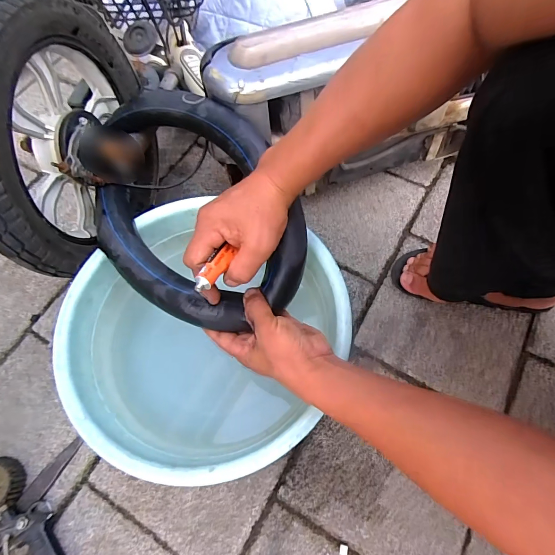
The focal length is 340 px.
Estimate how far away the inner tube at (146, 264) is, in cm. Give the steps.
Opposite edges: (199, 97), (199, 327)
Real span ~ 31.1 cm
Span in pixels = 327 - 97 = 230 px
Depth = focal length * real span / span in pixels = 340 * 31.1 / 230 = 46.0 cm
